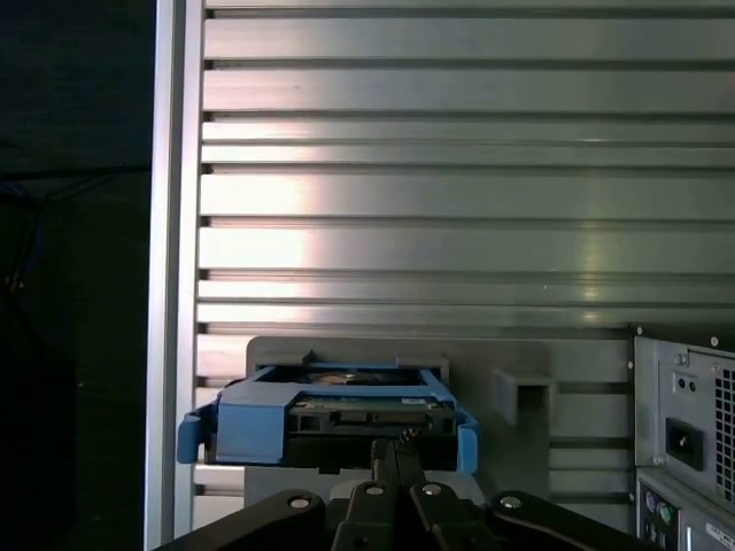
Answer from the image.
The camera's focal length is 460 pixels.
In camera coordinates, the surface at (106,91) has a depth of 47 inches.
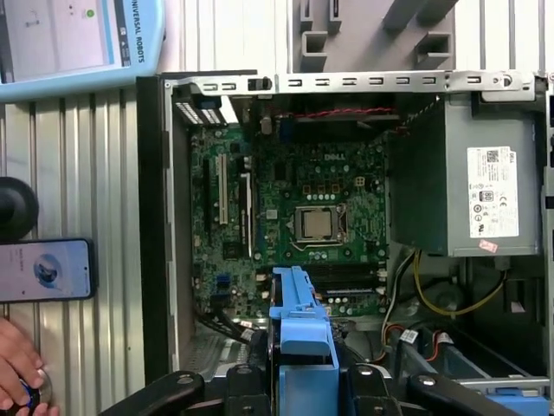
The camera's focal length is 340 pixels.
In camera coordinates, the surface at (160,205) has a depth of 11 inches.
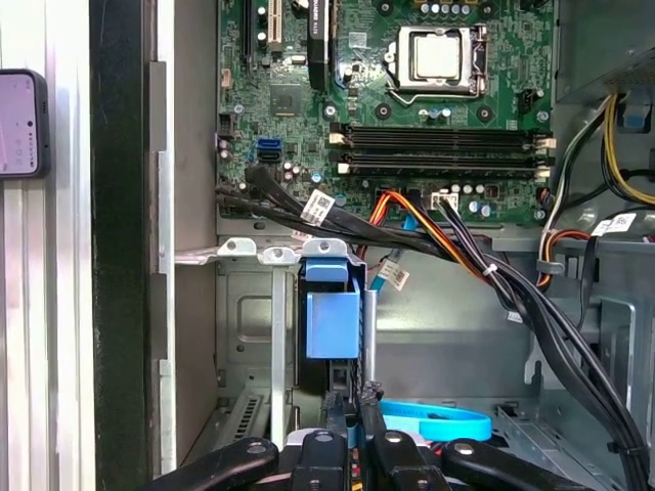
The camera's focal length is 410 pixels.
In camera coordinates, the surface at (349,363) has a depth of 7 inches.
